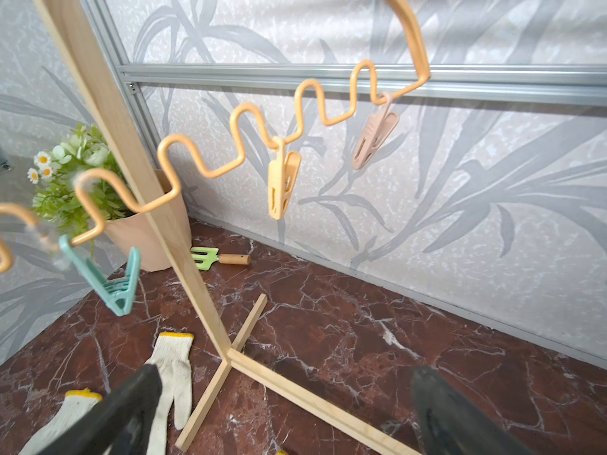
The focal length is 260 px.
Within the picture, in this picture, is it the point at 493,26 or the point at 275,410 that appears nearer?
the point at 493,26

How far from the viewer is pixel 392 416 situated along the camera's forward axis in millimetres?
406

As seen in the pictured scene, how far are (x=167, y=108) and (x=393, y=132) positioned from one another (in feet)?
1.769

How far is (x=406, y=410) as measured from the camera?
412mm

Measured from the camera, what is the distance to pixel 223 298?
1.862 feet

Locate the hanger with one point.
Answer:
(288,385)

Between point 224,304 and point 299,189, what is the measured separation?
0.293 metres

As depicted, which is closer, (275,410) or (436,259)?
(275,410)

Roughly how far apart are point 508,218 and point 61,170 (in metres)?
0.738

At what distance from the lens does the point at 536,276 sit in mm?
459

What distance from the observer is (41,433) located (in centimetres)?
38.1

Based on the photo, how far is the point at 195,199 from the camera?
79.2 cm

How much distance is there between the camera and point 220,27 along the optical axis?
0.447 meters

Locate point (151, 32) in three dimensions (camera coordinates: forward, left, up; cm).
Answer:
(51.1, 32.0, 38.0)

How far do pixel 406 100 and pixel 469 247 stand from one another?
10.53 inches

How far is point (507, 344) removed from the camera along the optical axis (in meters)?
0.484

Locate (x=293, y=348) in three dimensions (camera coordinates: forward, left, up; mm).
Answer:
(484, 22, -214)

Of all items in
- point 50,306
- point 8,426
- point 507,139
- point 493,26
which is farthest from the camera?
point 50,306
